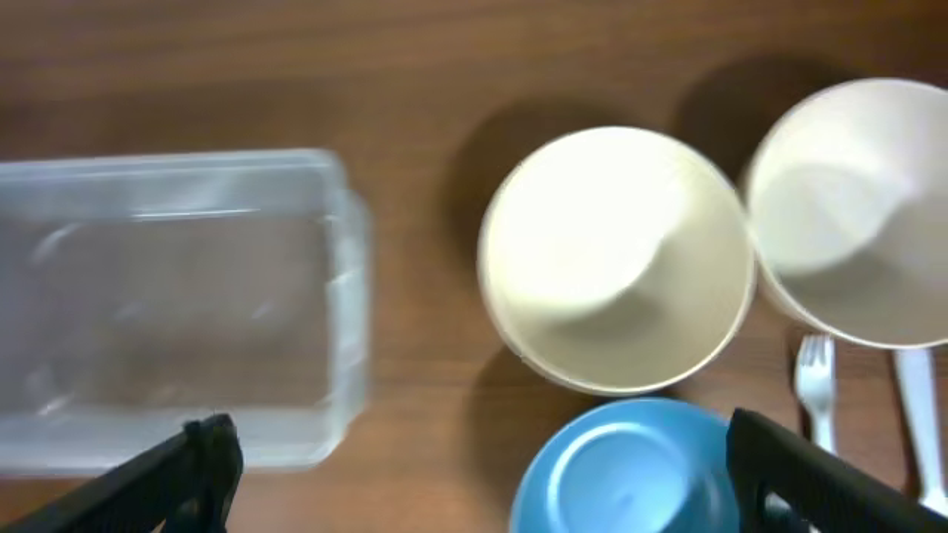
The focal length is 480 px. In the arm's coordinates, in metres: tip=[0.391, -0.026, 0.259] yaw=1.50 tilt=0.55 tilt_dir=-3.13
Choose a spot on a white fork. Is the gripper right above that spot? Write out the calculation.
White fork: pixel (815, 384)
Going straight down, the gripper lands at: (490, 354)
Gap right in the picture ≈ 0.233 m
Gap up in the picture ≈ -0.020 m
Picture right, in the arm's axes = (cos(yaw), sin(yaw)) = (cos(1.50), sin(1.50)) = (0.071, 0.997)
Picture up, in the arm's axes = (-sin(yaw), cos(yaw)) = (-0.997, 0.071)
Move = gap right × picture right + gap up × picture up = 0.233 × (0.071, 0.997) + (-0.020) × (-0.997, 0.071) = (0.036, 0.231) m
Target = tip + move = (0.391, -0.026) + (0.036, 0.231) = (0.427, 0.205) m
Distance to move = √(0.036² + 0.231²) = 0.234 m
Lined up (within 0.02 m)? 0.234 ≥ 0.02, so no
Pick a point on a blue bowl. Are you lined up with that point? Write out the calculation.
Blue bowl: pixel (627, 473)
Going straight down, the gripper lands at: (490, 354)
Gap right in the picture ≈ 0.100 m
Gap up in the picture ≈ -0.085 m
Picture right, in the arm's axes = (cos(yaw), sin(yaw)) = (cos(1.50), sin(1.50)) = (0.071, 0.997)
Picture up, in the arm's axes = (-sin(yaw), cos(yaw)) = (-0.997, 0.071)
Move = gap right × picture right + gap up × picture up = 0.100 × (0.071, 0.997) + (-0.085) × (-0.997, 0.071) = (0.092, 0.094) m
Target = tip + move = (0.391, -0.026) + (0.092, 0.094) = (0.483, 0.068) m
Distance to move = √(0.092² + 0.094²) = 0.132 m
Lined up (within 0.02 m)? 0.132 ≥ 0.02, so no
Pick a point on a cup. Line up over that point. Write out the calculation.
Cup: pixel (616, 250)
Going straight down, the gripper lands at: (490, 354)
Gap right in the picture ≈ 0.097 m
Gap up in the picture ≈ 0.078 m
Picture right, in the arm's axes = (cos(yaw), sin(yaw)) = (cos(1.50), sin(1.50)) = (0.071, 0.997)
Picture up, in the arm's axes = (-sin(yaw), cos(yaw)) = (-0.997, 0.071)
Move = gap right × picture right + gap up × picture up = 0.097 × (0.071, 0.997) + 0.078 × (-0.997, 0.071) = (-0.071, 0.102) m
Target = tip + move = (0.391, -0.026) + (-0.071, 0.102) = (0.320, 0.076) m
Distance to move = √((-0.071)² + 0.102²) = 0.124 m
Lined up before moving (within 0.02 m)? 0.124 ≥ 0.02, so no
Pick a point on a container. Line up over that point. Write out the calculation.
Container: pixel (185, 258)
Going straight down, the gripper lands at: (490, 354)
Gap right in the picture ≈ -0.248 m
Gap up in the picture ≈ 0.074 m
Picture right, in the arm's axes = (cos(yaw), sin(yaw)) = (cos(1.50), sin(1.50)) = (0.071, 0.997)
Picture up, in the arm's axes = (-sin(yaw), cos(yaw)) = (-0.997, 0.071)
Move = gap right × picture right + gap up × picture up = -0.248 × (0.071, 0.997) + 0.074 × (-0.997, 0.071) = (-0.091, -0.242) m
Target = tip + move = (0.391, -0.026) + (-0.091, -0.242) = (0.300, -0.268) m
Distance to move = √((-0.091)² + (-0.242)²) = 0.259 m
Lined up before moving (within 0.02 m)? 0.259 ≥ 0.02, so no
